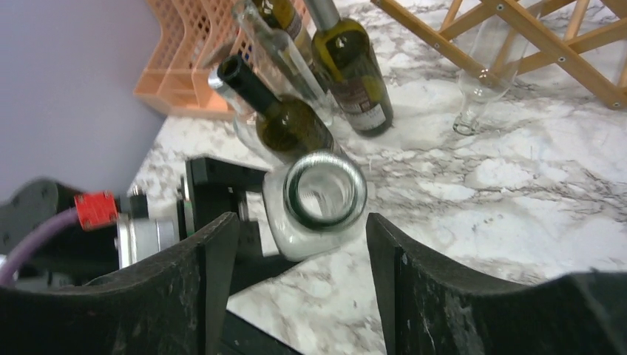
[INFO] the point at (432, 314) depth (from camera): 7 centimeters.
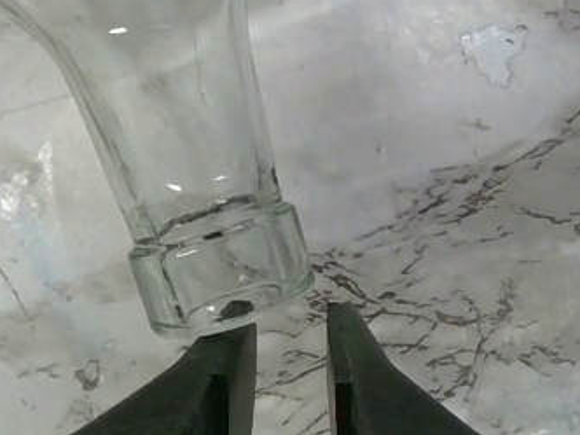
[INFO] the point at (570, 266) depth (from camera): 19 centimeters.
